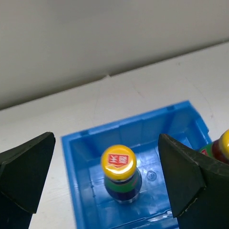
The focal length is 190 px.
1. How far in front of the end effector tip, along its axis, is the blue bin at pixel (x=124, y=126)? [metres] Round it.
0.09
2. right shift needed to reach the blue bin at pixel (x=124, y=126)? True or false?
True
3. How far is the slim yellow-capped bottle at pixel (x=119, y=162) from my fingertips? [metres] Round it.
0.04
